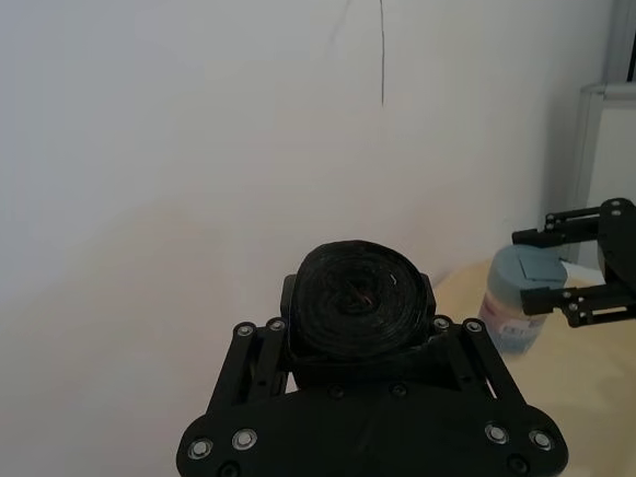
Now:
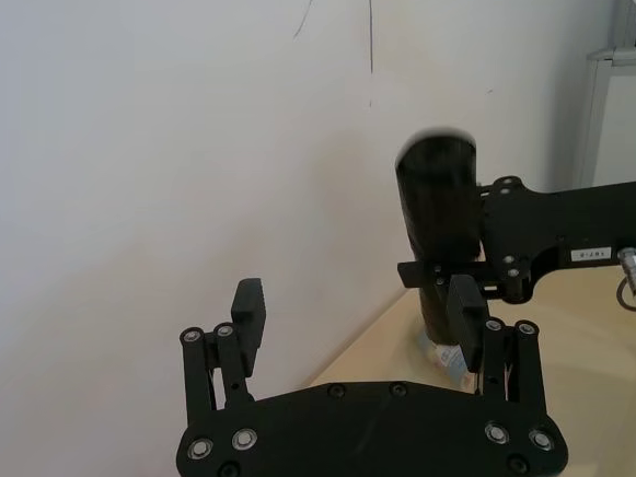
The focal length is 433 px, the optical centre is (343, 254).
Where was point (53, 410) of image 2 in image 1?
[81, 414]
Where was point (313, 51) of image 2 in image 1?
[329, 86]
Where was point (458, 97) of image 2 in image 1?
[459, 127]
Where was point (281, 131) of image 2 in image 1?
[297, 158]
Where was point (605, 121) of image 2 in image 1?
[599, 151]
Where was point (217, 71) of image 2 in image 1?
[242, 104]
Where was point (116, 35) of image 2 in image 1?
[157, 72]
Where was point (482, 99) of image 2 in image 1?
[482, 128]
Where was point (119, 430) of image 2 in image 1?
[139, 435]
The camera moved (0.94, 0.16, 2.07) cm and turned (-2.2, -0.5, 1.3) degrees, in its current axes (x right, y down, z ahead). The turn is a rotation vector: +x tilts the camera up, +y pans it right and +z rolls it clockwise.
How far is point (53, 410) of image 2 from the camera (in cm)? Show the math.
In image 1: (81, 414)
Lens distortion: small
Corrected for the turn = (81, 414) rotated by (2.2, 0.5, -1.3) degrees = (93, 400)
Disparity in x = 93 - 53 = 40 px
Pixels from centre = 93 - 343 = -250 px
Depth = (focal length * move right - pixels from centre * move ahead) / disparity = (433 * 0.94 - (-250) * 2.07) / 40 = (407.02 - (-517.5)) / 40 = 924.52 / 40 = 23.1 cm
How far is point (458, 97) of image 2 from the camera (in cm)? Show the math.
In image 1: (459, 127)
Lens distortion: small
Corrected for the turn = (459, 127) rotated by (2.2, 0.5, -1.3) degrees = (461, 106)
Disparity in y = 106 - 97 = 9 px, too small to triangulate
Estimated depth ≈ 44.0 cm
